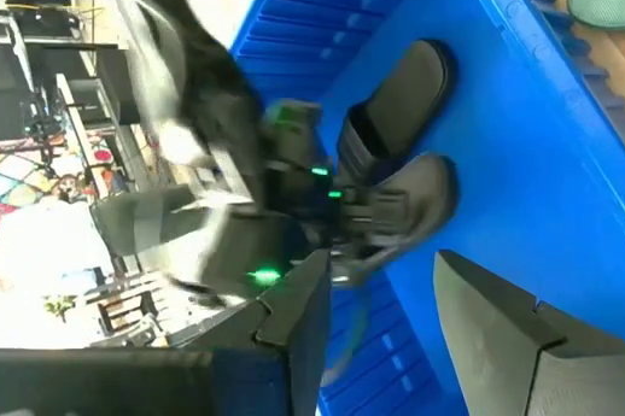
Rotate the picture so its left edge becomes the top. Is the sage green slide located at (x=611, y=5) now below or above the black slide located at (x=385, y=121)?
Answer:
Below.
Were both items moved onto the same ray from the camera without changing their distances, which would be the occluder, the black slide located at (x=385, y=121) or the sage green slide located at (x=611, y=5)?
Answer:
The sage green slide.
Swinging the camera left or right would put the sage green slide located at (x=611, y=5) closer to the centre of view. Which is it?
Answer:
Right.
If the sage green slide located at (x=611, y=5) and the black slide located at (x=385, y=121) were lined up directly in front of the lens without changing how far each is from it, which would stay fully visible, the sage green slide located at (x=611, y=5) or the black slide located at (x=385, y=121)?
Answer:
The sage green slide.
